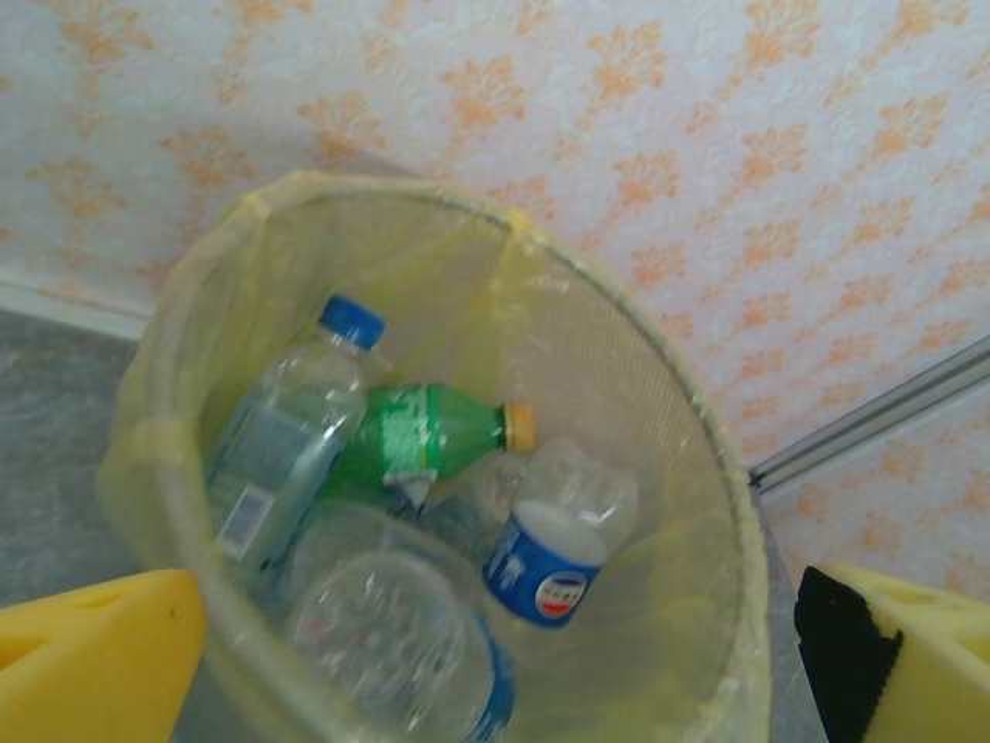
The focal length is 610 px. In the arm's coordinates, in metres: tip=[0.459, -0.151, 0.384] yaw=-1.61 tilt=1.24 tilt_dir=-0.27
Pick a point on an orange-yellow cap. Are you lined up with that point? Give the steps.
Orange-yellow cap: at (518, 426)
Where the gripper would land if lowered vertically: (310, 707)
Offset right in the image ≈ 0.126 m
Offset up in the image ≈ 0.187 m
Image right, in the arm's axes = (cos(yaw), sin(yaw)) = (cos(-1.61), sin(-1.61)) = (-0.039, -0.999)
Image up, in the arm's axes = (-sin(yaw), cos(yaw)) = (0.999, -0.039)
Move = offset right · image right + offset up · image up = 0.126 · (-0.039, -0.999) + 0.187 · (0.999, -0.039) = (0.182, -0.133) m
Goal = tip + move = (0.459, -0.151) + (0.182, -0.133) = (0.641, -0.284) m
Distance to move = √(0.182² + (-0.133)²) = 0.225 m
Lined up (within 0.02 m)? 0.225 ≥ 0.02, so no
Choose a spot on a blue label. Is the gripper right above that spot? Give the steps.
Blue label: at (549, 562)
Where the gripper would land if lowered vertically: (310, 707)
Offset right in the image ≈ 0.130 m
Offset up in the image ≈ 0.094 m
Image right, in the arm's axes = (cos(yaw), sin(yaw)) = (cos(-1.61), sin(-1.61)) = (-0.039, -0.999)
Image up, in the arm's axes = (-sin(yaw), cos(yaw)) = (0.999, -0.039)
Move = offset right · image right + offset up · image up = 0.130 · (-0.039, -0.999) + 0.094 · (0.999, -0.039) = (0.089, -0.134) m
Goal = tip + move = (0.459, -0.151) + (0.089, -0.134) = (0.548, -0.285) m
Distance to move = √(0.089² + (-0.134)²) = 0.161 m
Lined up (within 0.02 m)? 0.161 ≥ 0.02, so no
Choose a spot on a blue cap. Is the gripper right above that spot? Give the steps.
Blue cap: at (351, 322)
Where the gripper would land if lowered vertically: (310, 707)
Offset right in the image ≈ 0.006 m
Offset up in the image ≈ 0.189 m
Image right, in the arm's axes = (cos(yaw), sin(yaw)) = (cos(-1.61), sin(-1.61)) = (-0.039, -0.999)
Image up, in the arm's axes = (-sin(yaw), cos(yaw)) = (0.999, -0.039)
Move = offset right · image right + offset up · image up = 0.006 · (-0.039, -0.999) + 0.189 · (0.999, -0.039) = (0.189, -0.013) m
Goal = tip + move = (0.459, -0.151) + (0.189, -0.013) = (0.648, -0.164) m
Distance to move = √(0.189² + (-0.013)²) = 0.189 m
Lined up (within 0.02 m)? 0.189 ≥ 0.02, so no
